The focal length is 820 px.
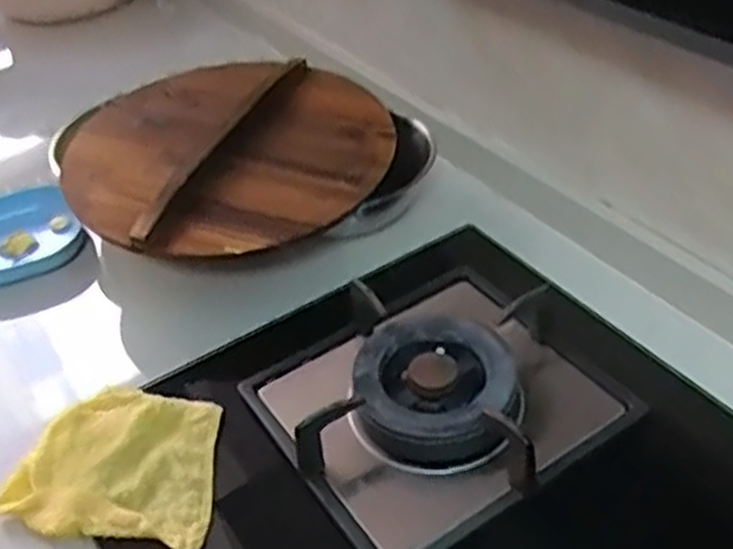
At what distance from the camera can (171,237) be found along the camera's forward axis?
0.724 metres

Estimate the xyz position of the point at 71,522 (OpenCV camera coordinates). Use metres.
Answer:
(-0.217, 0.182, 0.596)

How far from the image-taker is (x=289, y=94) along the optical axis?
88.8 centimetres

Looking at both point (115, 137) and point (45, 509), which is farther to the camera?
point (115, 137)

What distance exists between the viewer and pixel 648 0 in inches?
74.68

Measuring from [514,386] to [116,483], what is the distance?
311mm

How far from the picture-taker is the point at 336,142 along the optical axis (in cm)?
82.2

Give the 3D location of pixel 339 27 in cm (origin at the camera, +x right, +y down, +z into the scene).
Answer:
(-3.3, -30.3, 100.0)

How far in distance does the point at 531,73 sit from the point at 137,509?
0.533 m

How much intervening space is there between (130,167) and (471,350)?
1.330 feet

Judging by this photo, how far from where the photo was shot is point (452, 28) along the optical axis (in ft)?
2.853

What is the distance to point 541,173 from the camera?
0.835 m

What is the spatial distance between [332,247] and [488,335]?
0.264 meters

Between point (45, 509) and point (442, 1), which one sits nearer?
point (45, 509)

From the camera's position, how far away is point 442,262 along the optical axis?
806 millimetres

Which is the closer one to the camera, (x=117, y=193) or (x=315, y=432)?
(x=315, y=432)

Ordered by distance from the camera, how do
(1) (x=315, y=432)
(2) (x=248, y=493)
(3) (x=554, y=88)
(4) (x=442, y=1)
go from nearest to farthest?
(1) (x=315, y=432) < (3) (x=554, y=88) < (4) (x=442, y=1) < (2) (x=248, y=493)

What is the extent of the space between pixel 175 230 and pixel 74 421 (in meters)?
0.188

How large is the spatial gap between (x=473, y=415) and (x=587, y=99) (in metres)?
0.319

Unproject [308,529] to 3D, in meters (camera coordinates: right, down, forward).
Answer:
(-0.112, 0.492, 1.571)

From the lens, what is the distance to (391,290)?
2.602ft

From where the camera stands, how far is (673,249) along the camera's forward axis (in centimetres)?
73.2

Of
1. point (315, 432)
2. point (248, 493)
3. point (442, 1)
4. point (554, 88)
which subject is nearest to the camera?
point (315, 432)
